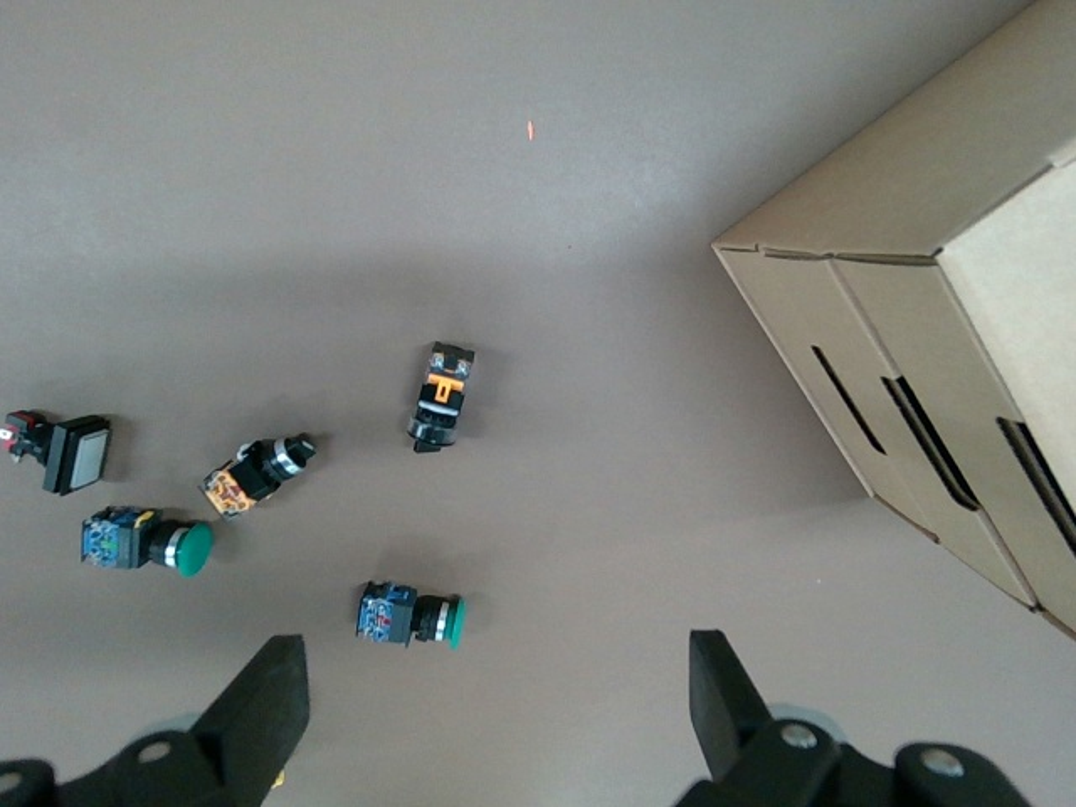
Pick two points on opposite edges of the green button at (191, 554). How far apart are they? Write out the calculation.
Physical size: about 3.9 cm
Opposite edges: (183, 576), (204, 523)
Size in pixels = sqrt((204 - 183)^2 + (576 - 523)^2) = 57 px
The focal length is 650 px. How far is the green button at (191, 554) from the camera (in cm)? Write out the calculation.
Depth = focal length * physical size / size in pixels = 650 * 3.9 / 57 = 44.5 cm
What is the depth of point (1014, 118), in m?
0.265
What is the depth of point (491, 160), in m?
0.436
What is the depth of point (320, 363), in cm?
46.3
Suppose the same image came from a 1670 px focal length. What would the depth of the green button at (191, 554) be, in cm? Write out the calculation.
Depth = focal length * physical size / size in pixels = 1670 * 3.9 / 57 = 114.3 cm
